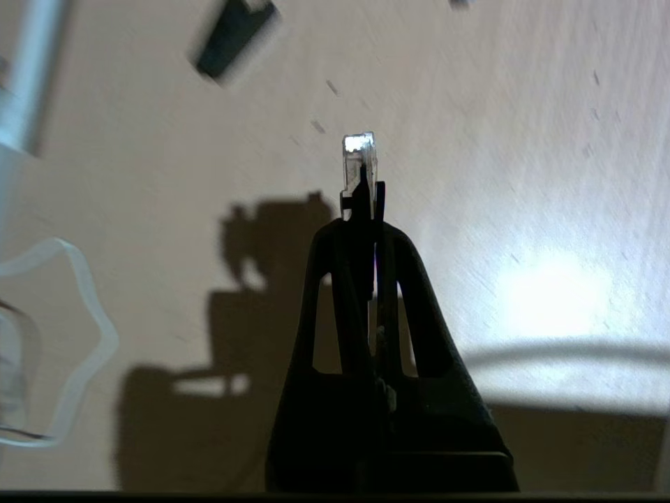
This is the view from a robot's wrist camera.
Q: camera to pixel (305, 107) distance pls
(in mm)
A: 292 mm
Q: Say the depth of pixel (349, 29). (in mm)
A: 288 mm
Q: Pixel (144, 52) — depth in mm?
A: 317 mm
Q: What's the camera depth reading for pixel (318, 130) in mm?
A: 290 mm
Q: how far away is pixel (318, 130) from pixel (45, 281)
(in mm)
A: 230 mm
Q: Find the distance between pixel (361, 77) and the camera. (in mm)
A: 285 mm
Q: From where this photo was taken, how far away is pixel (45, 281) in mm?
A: 326 mm
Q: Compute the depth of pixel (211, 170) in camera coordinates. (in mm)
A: 303 mm
